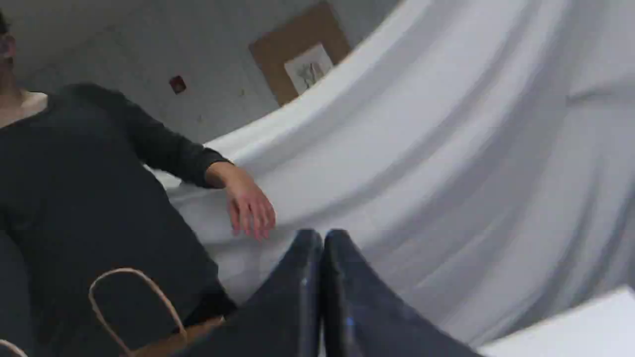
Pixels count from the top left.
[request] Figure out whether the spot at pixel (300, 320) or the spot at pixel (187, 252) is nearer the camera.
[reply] spot at pixel (300, 320)
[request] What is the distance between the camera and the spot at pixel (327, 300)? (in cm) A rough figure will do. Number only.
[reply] 10
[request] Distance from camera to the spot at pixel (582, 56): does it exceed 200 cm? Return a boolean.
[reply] false
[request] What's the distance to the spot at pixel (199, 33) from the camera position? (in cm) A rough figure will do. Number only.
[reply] 429
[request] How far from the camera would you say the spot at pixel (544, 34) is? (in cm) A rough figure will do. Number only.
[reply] 110
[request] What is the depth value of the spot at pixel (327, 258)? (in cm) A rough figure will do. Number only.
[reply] 10
